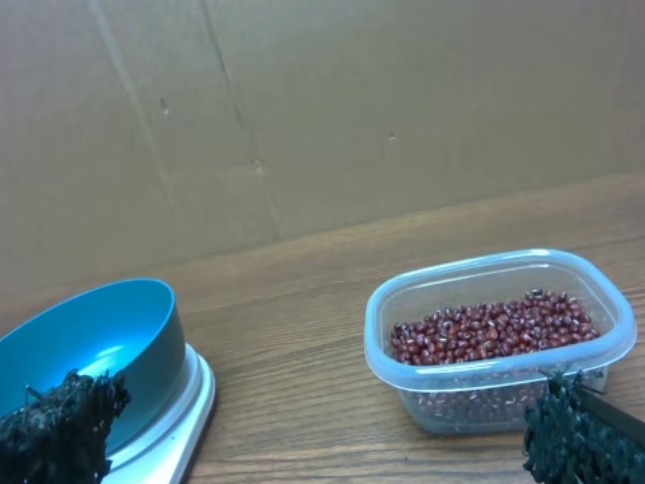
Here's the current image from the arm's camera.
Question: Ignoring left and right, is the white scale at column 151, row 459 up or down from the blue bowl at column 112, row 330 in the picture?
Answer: down

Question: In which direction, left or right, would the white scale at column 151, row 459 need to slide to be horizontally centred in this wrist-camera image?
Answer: right

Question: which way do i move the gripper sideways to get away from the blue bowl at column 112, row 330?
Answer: right

